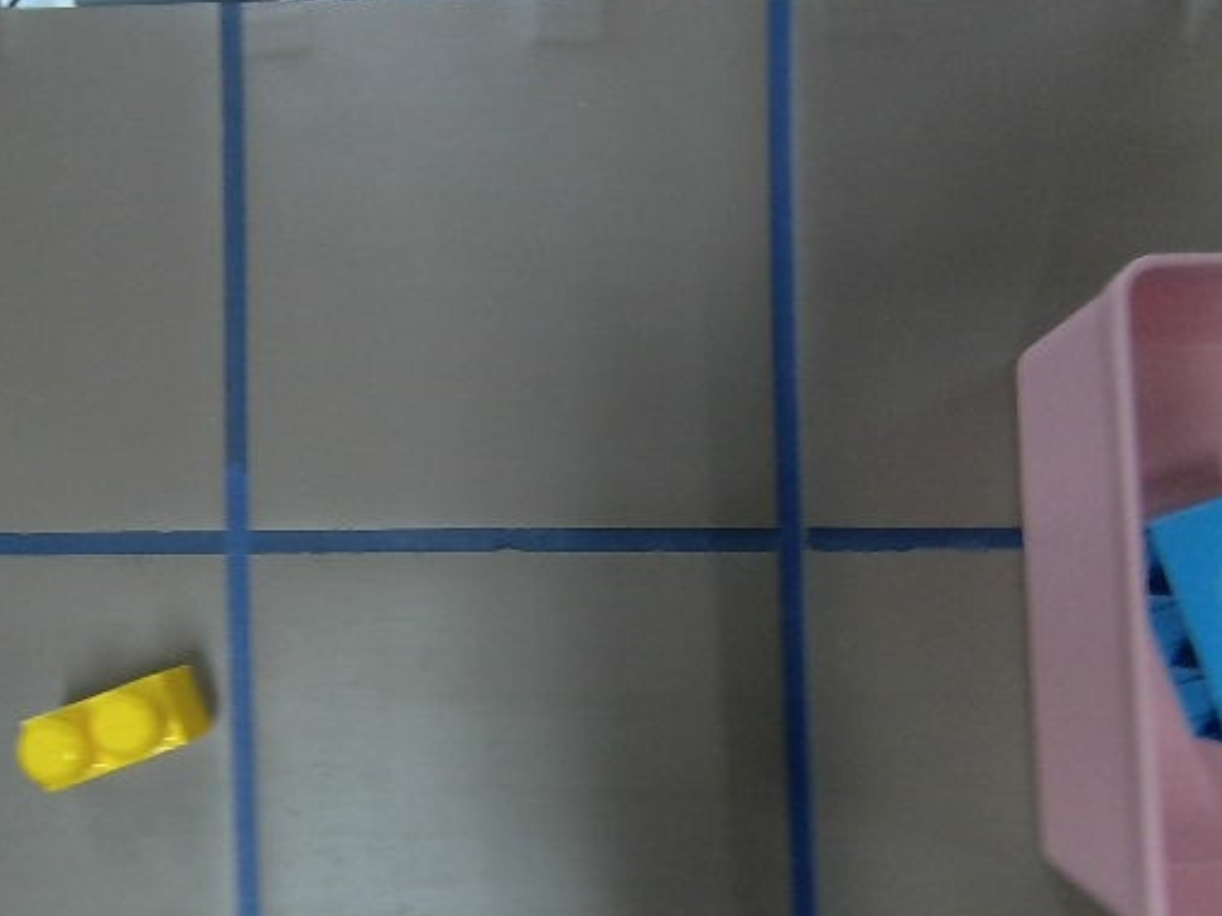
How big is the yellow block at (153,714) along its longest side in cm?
7.6 centimetres

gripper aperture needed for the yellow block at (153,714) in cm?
3.0 centimetres

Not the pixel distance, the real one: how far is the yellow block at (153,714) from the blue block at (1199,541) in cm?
41.8 centimetres

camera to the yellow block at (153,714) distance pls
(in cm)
44.5 centimetres

